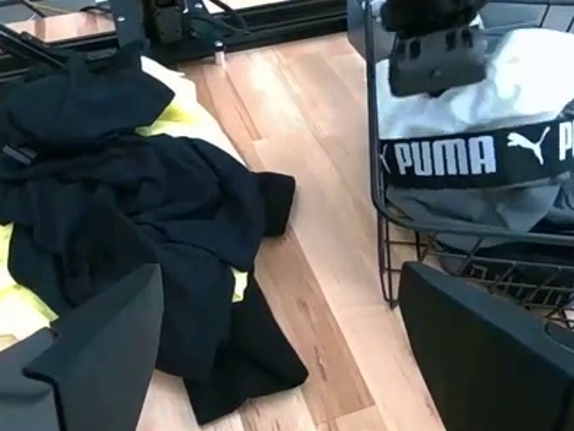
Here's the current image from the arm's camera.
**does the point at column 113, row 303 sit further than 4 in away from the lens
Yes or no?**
No

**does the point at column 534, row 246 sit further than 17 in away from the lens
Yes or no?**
No

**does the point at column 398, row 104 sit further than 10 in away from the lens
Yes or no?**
Yes

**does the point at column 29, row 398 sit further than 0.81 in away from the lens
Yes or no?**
Yes

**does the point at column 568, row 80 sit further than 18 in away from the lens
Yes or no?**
No

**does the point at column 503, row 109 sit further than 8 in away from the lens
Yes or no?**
Yes

